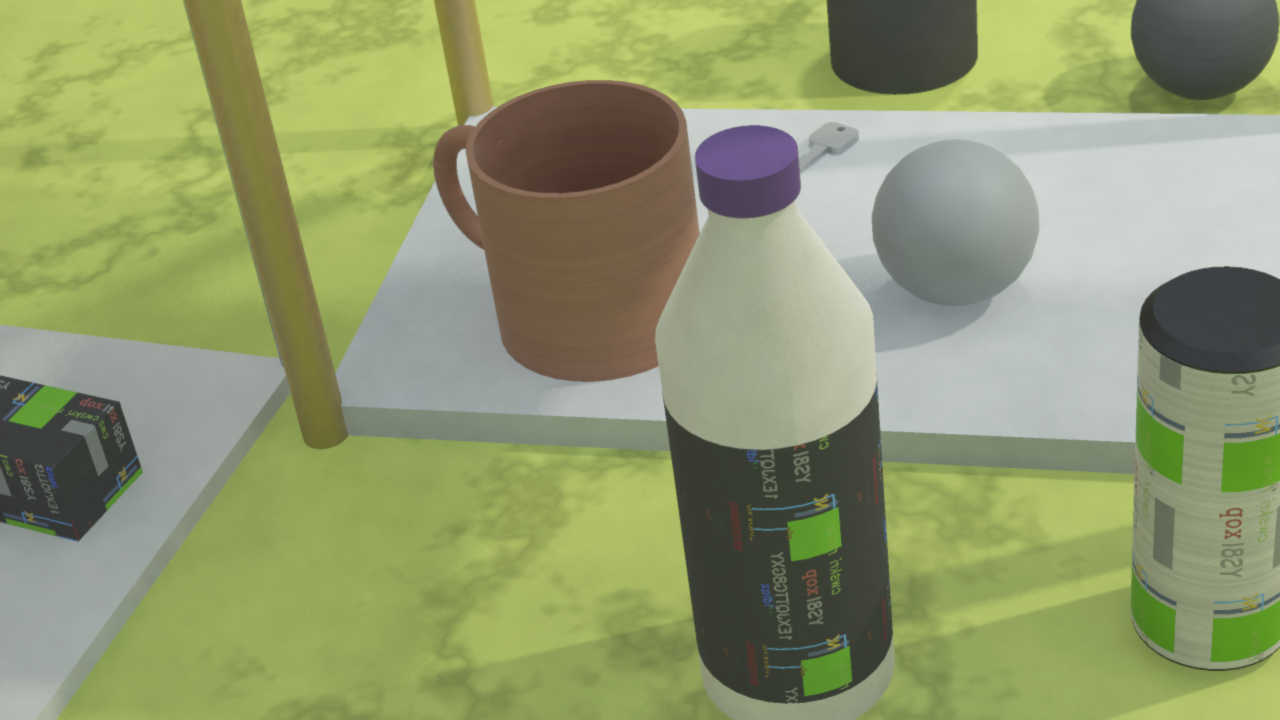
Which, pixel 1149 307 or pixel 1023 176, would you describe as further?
pixel 1023 176

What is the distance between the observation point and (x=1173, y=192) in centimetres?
92.4

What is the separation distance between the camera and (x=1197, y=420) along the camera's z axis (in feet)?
2.157

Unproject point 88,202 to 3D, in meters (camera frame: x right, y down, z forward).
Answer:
(-0.269, -0.077, 1.052)

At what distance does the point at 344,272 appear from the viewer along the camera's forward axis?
38.45 inches

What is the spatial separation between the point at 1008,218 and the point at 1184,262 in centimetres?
9.4

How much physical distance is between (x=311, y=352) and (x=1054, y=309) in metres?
0.297

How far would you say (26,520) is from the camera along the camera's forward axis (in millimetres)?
836

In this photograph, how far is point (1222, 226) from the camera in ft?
2.953

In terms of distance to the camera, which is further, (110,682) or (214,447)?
(214,447)

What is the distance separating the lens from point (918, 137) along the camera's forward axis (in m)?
0.983

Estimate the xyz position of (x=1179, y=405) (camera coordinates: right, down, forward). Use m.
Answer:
(0.165, 0.014, 0.658)

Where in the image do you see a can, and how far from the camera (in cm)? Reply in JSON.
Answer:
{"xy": [1208, 470], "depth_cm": 66.7}

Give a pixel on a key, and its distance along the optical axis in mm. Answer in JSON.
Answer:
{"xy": [828, 142], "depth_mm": 981}

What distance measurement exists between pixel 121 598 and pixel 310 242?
0.248m

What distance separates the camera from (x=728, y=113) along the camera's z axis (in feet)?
3.344

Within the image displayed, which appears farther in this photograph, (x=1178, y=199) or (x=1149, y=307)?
(x=1178, y=199)

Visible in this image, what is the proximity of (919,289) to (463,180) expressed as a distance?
247 millimetres

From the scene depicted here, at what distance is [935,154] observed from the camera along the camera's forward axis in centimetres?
84.7
